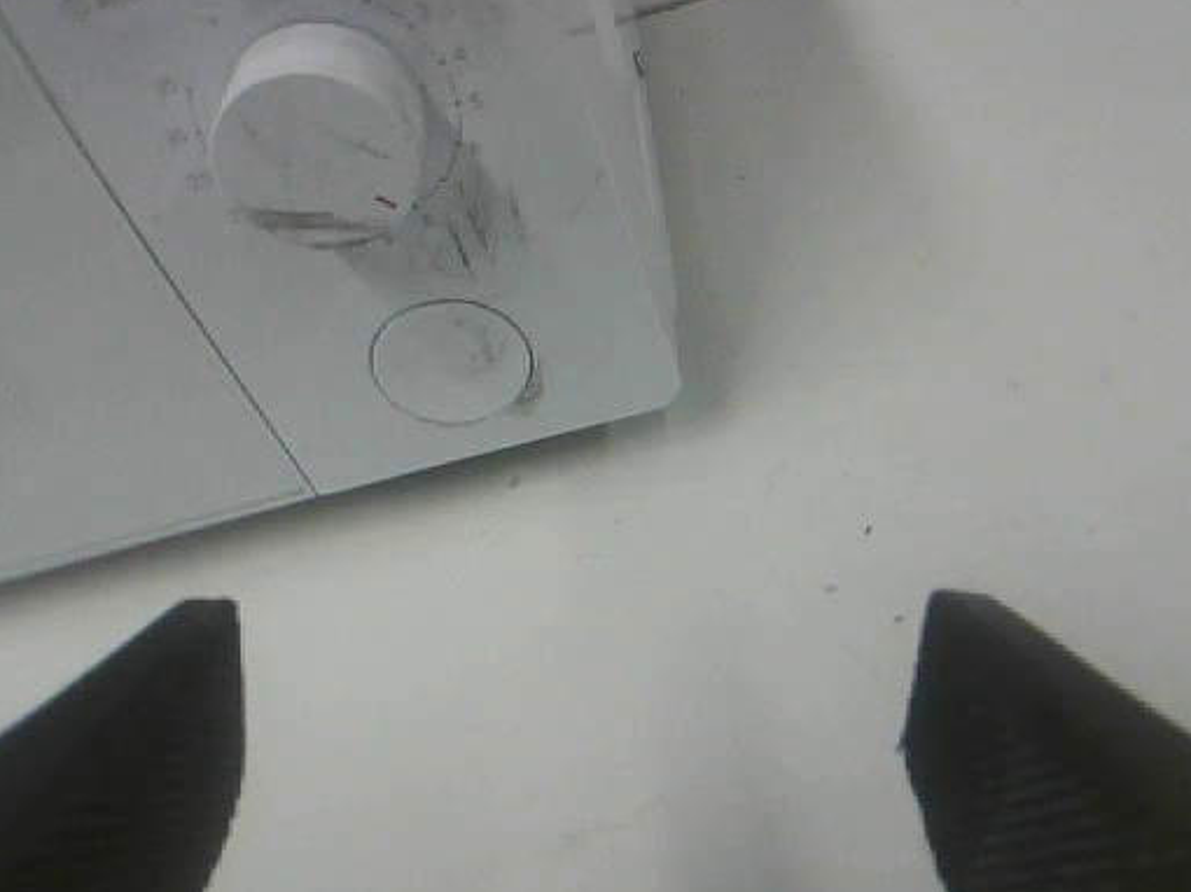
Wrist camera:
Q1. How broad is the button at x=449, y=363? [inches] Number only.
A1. 1.4

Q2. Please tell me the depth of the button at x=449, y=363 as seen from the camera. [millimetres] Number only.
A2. 258

